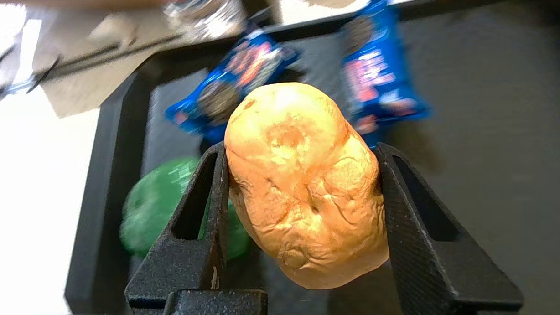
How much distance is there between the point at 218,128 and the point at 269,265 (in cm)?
12.0

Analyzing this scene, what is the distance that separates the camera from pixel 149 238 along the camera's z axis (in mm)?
185

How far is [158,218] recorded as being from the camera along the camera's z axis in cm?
18.6

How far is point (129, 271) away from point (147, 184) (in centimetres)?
9.7

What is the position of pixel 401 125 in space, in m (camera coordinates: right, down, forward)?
(0.103, -0.027, 0.251)

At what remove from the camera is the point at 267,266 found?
22.9 centimetres

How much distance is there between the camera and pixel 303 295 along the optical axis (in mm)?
218

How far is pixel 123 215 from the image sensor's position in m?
0.253

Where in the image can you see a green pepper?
[155,210]

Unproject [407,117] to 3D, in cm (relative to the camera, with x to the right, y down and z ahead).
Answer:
(9.4, -3.0, 21.7)

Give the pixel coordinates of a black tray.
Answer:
(110, 178)

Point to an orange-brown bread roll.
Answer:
(302, 188)

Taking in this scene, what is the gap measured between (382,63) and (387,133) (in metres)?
0.059

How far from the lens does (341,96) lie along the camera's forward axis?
26.9 centimetres

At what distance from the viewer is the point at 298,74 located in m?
0.284

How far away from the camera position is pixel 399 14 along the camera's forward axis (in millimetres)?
283
